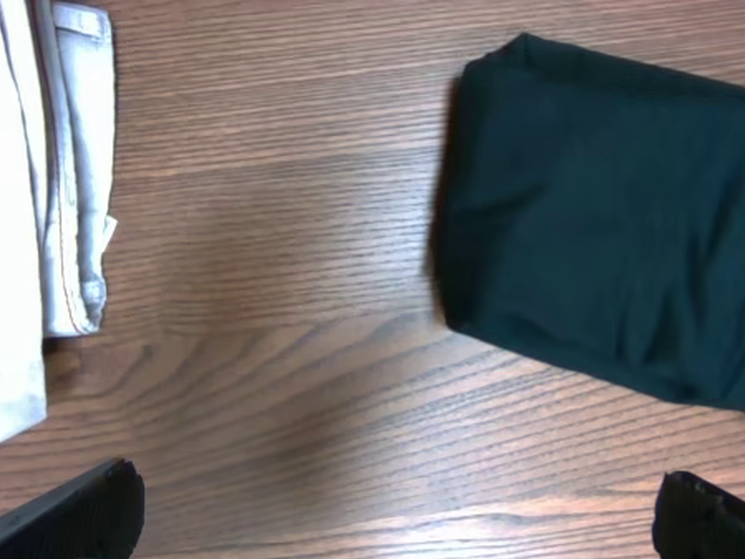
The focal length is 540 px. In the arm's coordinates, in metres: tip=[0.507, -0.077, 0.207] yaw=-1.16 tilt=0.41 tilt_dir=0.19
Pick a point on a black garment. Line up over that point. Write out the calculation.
Black garment: pixel (686, 234)
Going straight down, the gripper lands at: (364, 338)
Offset right in the picture ≈ 0.179 m
Offset up in the picture ≈ 0.061 m
Picture right, in the arm's axes = (cos(yaw), sin(yaw)) = (cos(-1.16), sin(-1.16)) = (0.399, -0.917)
Picture up, in the arm's axes = (-sin(yaw), cos(yaw)) = (0.917, 0.399)
Move = offset right * picture right + offset up * picture up = 0.179 * (0.399, -0.917) + 0.061 * (0.917, 0.399) = (0.127, -0.140) m
Target = tip + move = (0.507, -0.077) + (0.127, -0.140) = (0.634, -0.217) m
Distance to move = sqrt(0.127^2 + (-0.140)^2) = 0.189 m
Already lined up (within 0.02 m)? 0.189 >= 0.02, so no
